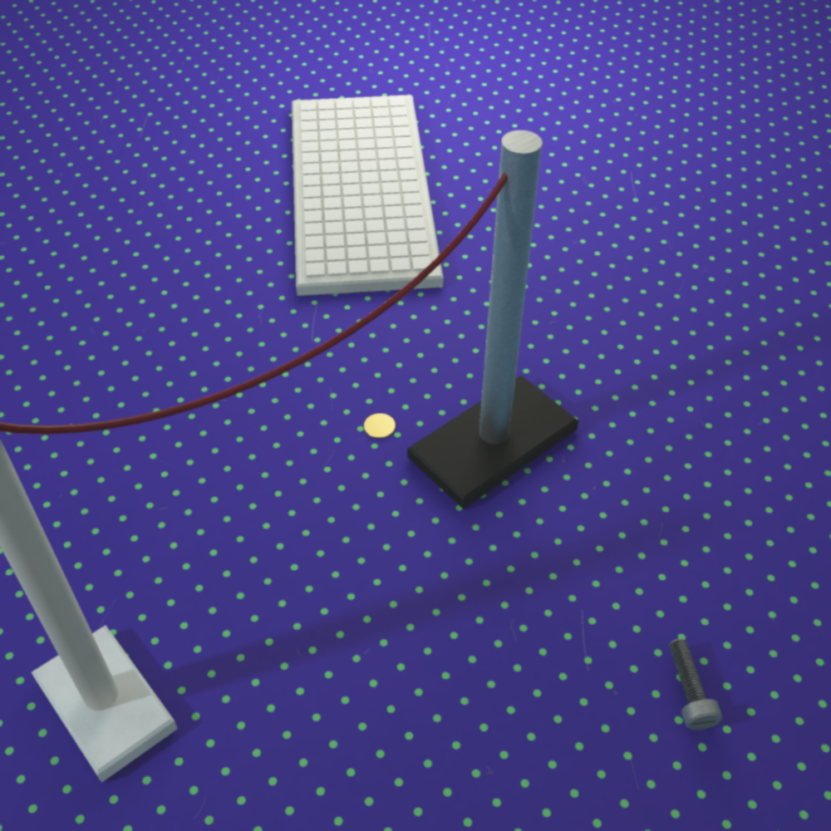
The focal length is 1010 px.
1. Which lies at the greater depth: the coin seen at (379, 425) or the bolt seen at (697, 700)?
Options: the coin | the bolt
the coin
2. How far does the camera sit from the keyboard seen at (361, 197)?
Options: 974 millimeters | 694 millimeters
974 millimeters
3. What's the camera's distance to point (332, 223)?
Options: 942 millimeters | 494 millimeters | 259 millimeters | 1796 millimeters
942 millimeters
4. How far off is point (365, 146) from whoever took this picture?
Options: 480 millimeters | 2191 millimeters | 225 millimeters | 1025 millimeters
1025 millimeters
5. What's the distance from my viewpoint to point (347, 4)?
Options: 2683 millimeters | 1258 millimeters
1258 millimeters
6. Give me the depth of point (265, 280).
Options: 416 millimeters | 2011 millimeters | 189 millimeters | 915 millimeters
915 millimeters
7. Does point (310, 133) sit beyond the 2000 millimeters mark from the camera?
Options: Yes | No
No
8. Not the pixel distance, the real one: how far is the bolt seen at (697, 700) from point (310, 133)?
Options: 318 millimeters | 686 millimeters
686 millimeters
